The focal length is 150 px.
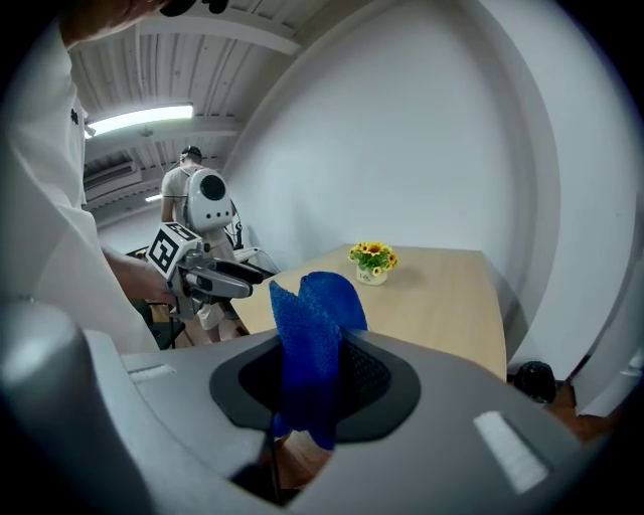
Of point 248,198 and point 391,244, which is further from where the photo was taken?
point 248,198

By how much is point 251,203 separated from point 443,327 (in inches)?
105.31

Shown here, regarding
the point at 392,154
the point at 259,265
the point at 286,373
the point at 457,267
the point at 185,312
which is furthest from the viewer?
the point at 259,265

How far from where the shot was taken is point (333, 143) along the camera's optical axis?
1019mm

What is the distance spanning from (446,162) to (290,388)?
1006mm

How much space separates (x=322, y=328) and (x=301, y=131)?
162.3 centimetres

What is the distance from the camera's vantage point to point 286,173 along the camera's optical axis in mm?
1503

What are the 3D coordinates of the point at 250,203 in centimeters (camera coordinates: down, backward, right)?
(-84.6, -232.1, -120.0)

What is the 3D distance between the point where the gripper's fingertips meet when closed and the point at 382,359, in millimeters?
57

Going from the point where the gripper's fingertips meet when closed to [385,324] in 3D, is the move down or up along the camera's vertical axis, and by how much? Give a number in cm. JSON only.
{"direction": "down", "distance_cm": 13.8}

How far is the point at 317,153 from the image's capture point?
115.4 centimetres

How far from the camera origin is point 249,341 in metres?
0.074

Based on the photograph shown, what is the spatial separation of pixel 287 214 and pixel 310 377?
177.9 centimetres

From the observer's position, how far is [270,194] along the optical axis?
6.024 ft

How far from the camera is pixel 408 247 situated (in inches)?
34.95

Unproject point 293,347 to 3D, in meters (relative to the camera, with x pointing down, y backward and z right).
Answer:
(0.055, -0.081, -0.017)

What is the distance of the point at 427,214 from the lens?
0.768 meters

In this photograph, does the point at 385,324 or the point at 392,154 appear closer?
the point at 385,324

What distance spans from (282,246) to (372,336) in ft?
6.680

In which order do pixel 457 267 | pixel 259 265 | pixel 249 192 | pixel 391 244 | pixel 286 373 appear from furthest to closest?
pixel 259 265 → pixel 249 192 → pixel 391 244 → pixel 457 267 → pixel 286 373

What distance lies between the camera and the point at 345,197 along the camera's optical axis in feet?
3.682

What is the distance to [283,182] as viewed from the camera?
1.590 meters

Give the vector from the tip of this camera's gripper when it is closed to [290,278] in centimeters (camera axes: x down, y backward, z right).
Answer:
(6.5, -64.5, -15.5)

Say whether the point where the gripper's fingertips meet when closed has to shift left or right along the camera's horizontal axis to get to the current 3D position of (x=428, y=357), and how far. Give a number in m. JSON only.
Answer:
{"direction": "right", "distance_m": 0.059}

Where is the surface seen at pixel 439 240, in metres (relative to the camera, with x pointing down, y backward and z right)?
(-0.080, -0.762, 0.682)

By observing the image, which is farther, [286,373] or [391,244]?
[391,244]

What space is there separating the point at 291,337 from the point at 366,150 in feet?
3.703
